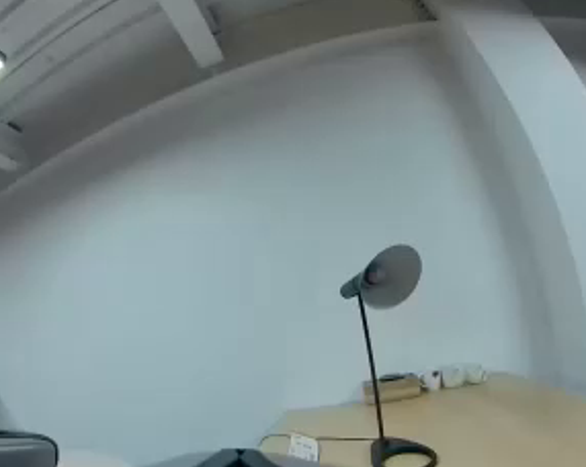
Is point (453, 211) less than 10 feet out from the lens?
yes
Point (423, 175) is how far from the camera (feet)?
4.8 feet
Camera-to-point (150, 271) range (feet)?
5.0 feet
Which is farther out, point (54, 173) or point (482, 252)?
point (54, 173)
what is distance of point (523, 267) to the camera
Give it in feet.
4.2 feet
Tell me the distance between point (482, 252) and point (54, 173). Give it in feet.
8.8 feet
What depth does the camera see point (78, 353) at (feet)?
4.8 feet
